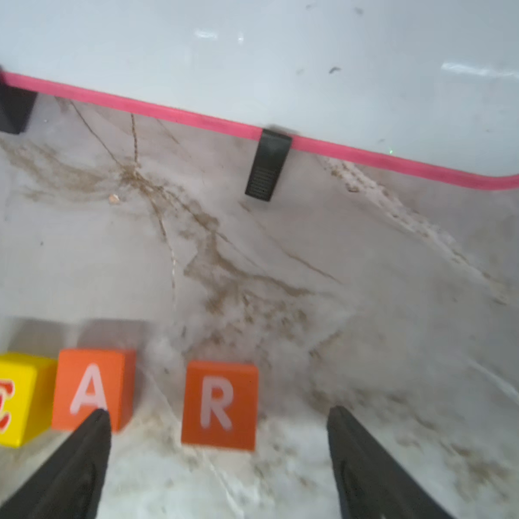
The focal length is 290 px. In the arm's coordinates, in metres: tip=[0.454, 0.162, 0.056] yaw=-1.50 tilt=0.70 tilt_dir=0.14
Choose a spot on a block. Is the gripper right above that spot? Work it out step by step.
Block: at (222, 384)
Going straight down, the gripper lands at: (225, 406)
Offset right in the image ≈ -0.001 m
Offset up in the image ≈ 0.008 m
Image right, in the arm's axes = (cos(yaw), sin(yaw)) = (cos(-1.50), sin(-1.50)) = (0.071, -0.997)
Image up, in the arm's axes = (-sin(yaw), cos(yaw)) = (0.997, 0.071)
Move = offset right × image right + offset up × image up = -0.001 × (0.071, -0.997) + 0.008 × (0.997, 0.071) = (0.008, 0.002) m
New position = tip + move = (0.454, 0.162) + (0.008, 0.002) = (0.462, 0.164) m
Length of the move = √(0.008² + 0.002²) = 0.008 m
Lined up (within 0.02 m)? 0.008 < 0.02, so yes
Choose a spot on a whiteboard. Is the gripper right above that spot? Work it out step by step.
Whiteboard: at (475, 87)
Going straight down, the gripper lands at: (225, 406)
Offset right in the image ≈ 0.087 m
Offset up in the image ≈ 0.105 m
Image right, in the arm's axes = (cos(yaw), sin(yaw)) = (cos(-1.50), sin(-1.50)) = (0.071, -0.997)
Image up, in the arm's axes = (-sin(yaw), cos(yaw)) = (0.997, 0.071)
Move = offset right × image right + offset up × image up = 0.087 × (0.071, -0.997) + 0.105 × (0.997, 0.071) = (0.111, -0.079) m
New position = tip + move = (0.454, 0.162) + (0.111, -0.079) = (0.565, 0.083) m
Length of the move = √(0.111² + (-0.079)²) = 0.136 m
Lined up (within 0.02 m)? 0.136 ≥ 0.02, so no
